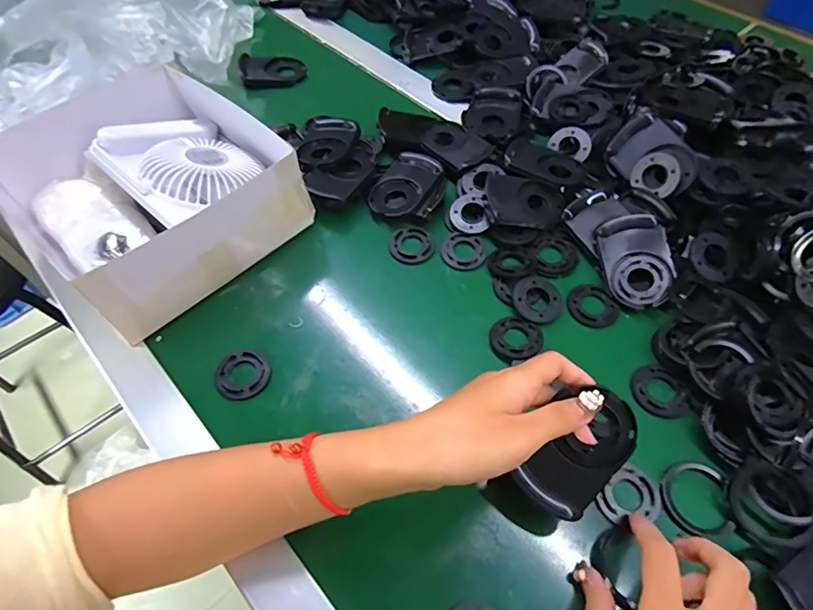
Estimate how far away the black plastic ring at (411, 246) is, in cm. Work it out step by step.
Endpoints: (388, 246), (434, 246)
Actual size ≈ 4.5 cm
Size in the image = 434 - 388 = 46 px
Focal length ≈ 470 px
Depth = focal length · actual size / size in the image = 470 · 4.5 / 46 = 46.0 cm
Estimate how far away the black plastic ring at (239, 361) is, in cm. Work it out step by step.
Endpoints: (214, 375), (271, 375)
Actual size ≈ 4.7 cm
Size in the image = 271 - 214 = 57 px
Depth = focal length · actual size / size in the image = 470 · 4.7 / 57 = 38.8 cm
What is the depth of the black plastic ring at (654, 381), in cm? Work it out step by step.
Endpoints: (635, 370), (682, 417)
Actual size ≈ 5.3 cm
Size in the image = √((682 - 635)² + (417 - 370)²) = 66 px
Depth = focal length · actual size / size in the image = 470 · 5.3 / 66 = 37.7 cm
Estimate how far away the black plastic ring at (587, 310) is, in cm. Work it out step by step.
Endpoints: (567, 307), (619, 307)
Actual size ≈ 4.7 cm
Size in the image = 619 - 567 = 52 px
Depth = focal length · actual size / size in the image = 470 · 4.7 / 52 = 42.5 cm
